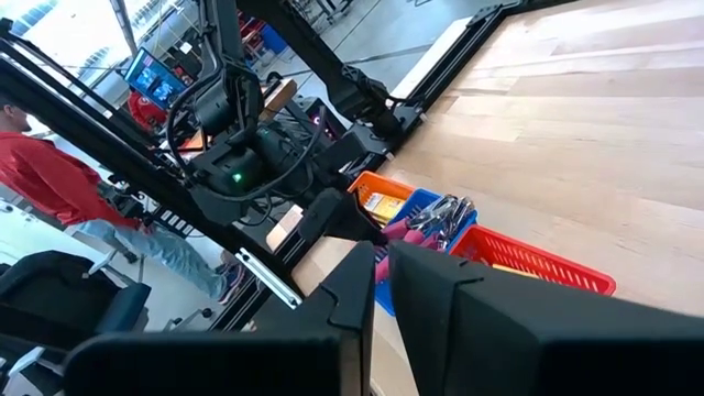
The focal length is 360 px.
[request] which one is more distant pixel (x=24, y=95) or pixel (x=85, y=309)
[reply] Pixel (x=85, y=309)
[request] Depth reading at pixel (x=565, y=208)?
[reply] 39.9 cm
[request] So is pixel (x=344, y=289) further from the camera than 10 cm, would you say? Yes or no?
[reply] No
